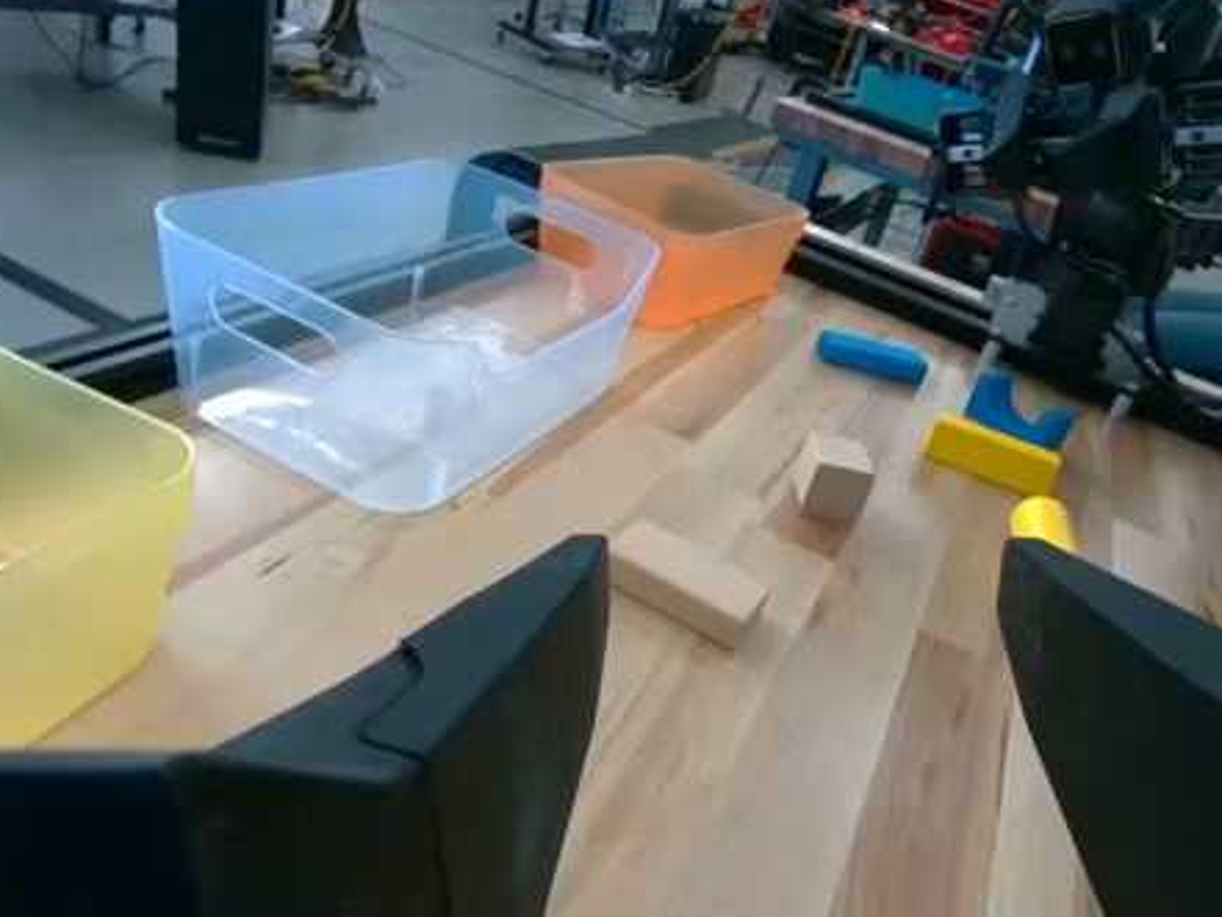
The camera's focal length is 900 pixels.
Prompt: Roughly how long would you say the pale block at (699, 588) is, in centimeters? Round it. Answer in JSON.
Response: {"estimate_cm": 6}

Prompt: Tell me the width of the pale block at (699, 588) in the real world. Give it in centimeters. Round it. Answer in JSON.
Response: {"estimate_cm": 3}

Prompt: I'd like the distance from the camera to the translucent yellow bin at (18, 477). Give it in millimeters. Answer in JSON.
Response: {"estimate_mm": 264}

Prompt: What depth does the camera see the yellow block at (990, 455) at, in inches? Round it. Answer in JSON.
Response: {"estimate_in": 21}

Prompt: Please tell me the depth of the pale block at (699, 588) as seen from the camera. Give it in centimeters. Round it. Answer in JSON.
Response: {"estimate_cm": 34}

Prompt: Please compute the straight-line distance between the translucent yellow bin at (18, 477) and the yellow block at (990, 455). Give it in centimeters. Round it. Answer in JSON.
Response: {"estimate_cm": 44}

